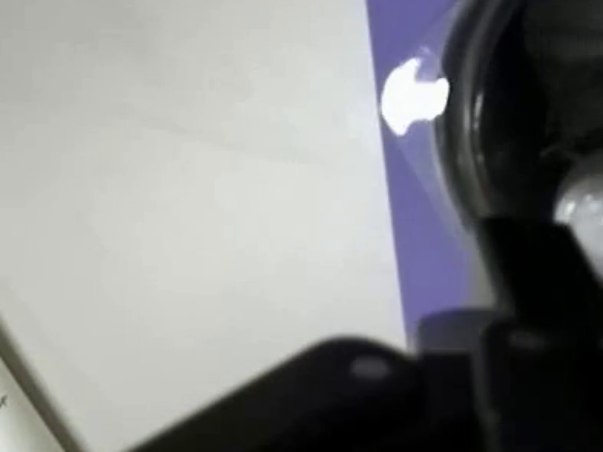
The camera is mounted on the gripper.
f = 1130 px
quick check: the spot at pixel column 462, row 383 or the spot at pixel column 214, row 226 closer to cam? spot at pixel column 462, row 383
What is the distance between the camera and the spot at pixel column 82, row 167 (millimetres)? 331
please estimate depth for the spot at pixel column 195, row 311
Report lengths in millimetres. 340
Tell me the distance from the camera to the spot at pixel column 175, row 3. Report lengths in millimetres. 301
Measure the spot at pixel column 266, row 319 to the spot at pixel column 195, row 311, straight line. Report lengths in millimetres. 22
What depth would a depth sensor at the camera report for the spot at pixel column 304, row 153 (millimetres)? 309
What's the distance from my viewpoint to the spot at pixel column 266, row 319 (millimetres)? 334
